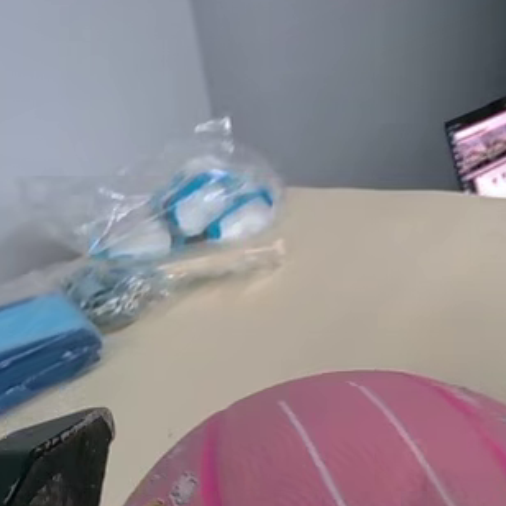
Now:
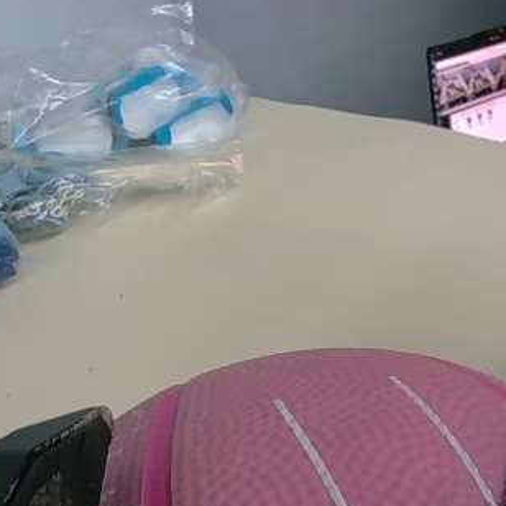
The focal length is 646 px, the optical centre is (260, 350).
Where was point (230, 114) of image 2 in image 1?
[270, 205]
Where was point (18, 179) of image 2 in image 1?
[96, 282]
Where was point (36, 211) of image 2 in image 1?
[113, 306]
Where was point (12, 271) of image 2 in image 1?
[97, 358]
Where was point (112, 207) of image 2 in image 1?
[175, 296]
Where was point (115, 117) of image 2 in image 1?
[172, 220]
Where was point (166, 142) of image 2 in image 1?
[217, 235]
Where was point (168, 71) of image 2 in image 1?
[213, 176]
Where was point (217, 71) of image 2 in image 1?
[256, 170]
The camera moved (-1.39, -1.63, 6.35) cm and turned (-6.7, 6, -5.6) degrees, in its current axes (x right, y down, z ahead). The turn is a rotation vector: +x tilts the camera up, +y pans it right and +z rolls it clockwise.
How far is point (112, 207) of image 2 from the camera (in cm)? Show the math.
In image 1: (175, 296)
Lens distortion: small
With the camera's turn undone = (175, 296) rotated by (6.7, -6, 5.6) degrees = (113, 205)
Shift in y = 205 − 207 = -2 px, too small to triangulate
Depth by eye ≈ 51.3 cm
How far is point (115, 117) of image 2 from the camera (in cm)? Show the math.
In image 1: (172, 220)
Lens distortion: small
With the camera's turn undone = (172, 220) rotated by (6.7, -6, 5.6) degrees = (116, 124)
Shift in y = 124 − 117 = 7 px, too small to triangulate
Depth by eye ≈ 57.7 cm
